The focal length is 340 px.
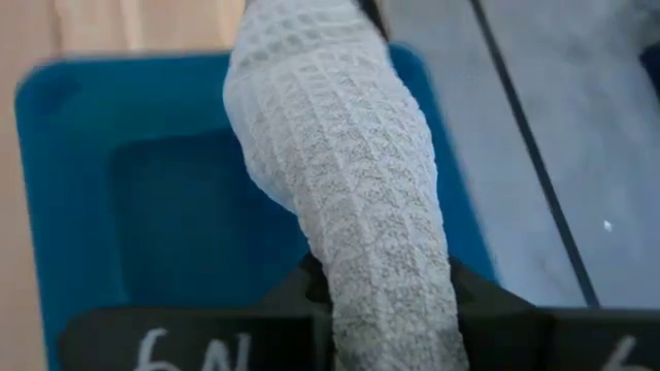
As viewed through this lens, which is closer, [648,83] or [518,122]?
[518,122]

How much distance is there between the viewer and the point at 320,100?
0.305ft

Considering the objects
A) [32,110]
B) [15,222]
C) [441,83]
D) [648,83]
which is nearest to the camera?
[32,110]

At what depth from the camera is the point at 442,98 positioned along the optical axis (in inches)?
48.30

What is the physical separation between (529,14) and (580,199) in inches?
33.38

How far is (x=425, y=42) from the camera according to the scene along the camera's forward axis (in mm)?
1267

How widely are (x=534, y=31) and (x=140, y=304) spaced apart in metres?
1.808

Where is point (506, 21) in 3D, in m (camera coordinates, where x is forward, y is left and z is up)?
(1.428, -0.768, 0.717)

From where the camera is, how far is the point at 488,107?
4.215 ft

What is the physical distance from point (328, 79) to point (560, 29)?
1.925 metres

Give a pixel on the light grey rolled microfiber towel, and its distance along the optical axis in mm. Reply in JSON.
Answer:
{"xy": [345, 196], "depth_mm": 79}

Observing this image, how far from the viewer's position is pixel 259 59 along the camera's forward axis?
110 millimetres

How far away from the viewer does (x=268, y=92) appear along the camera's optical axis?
4.03 inches

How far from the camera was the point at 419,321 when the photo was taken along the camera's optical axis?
2.54 inches

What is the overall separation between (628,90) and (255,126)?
213.2 centimetres

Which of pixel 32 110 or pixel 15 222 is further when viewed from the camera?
pixel 15 222

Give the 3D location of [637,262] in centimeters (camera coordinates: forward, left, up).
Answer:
(132.4, -123.7, -30.2)

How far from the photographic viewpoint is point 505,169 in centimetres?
123.6
